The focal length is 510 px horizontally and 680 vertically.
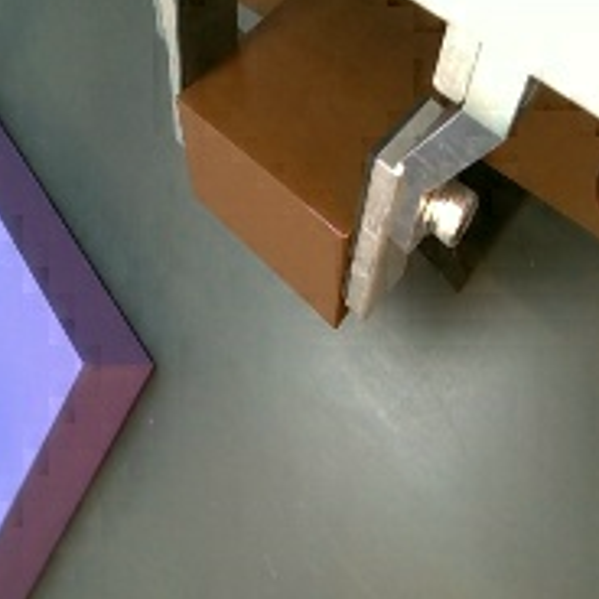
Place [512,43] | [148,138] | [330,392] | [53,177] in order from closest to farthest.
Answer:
[512,43] → [330,392] → [148,138] → [53,177]

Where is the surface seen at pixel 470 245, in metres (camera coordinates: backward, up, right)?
(-0.206, 0.016, 0.066)

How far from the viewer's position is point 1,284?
238 millimetres

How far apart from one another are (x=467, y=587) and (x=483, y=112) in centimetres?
15.0

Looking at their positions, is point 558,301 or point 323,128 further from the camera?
point 558,301

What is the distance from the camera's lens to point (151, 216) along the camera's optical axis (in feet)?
0.893

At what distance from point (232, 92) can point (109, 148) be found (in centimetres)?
16.0

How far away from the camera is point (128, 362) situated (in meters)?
0.242

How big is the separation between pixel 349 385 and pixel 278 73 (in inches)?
4.21

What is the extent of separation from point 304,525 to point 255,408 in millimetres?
45

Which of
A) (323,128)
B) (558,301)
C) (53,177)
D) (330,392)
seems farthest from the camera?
(53,177)

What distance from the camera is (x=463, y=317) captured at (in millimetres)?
209

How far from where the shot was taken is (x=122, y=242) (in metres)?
0.279

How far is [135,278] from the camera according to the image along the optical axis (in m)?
0.273

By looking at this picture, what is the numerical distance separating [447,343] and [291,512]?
3.47 inches

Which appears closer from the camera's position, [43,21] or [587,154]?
[587,154]

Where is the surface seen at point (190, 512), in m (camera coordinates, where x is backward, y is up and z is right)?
(-0.250, -0.080, -0.054)

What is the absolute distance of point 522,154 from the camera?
17.5 cm

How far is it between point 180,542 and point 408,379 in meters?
0.128

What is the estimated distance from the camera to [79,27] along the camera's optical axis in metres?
0.305

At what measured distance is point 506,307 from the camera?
0.669 feet

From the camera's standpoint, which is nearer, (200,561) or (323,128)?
(323,128)

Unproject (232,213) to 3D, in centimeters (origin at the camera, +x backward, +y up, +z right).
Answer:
(-16.1, 2.1, -2.1)
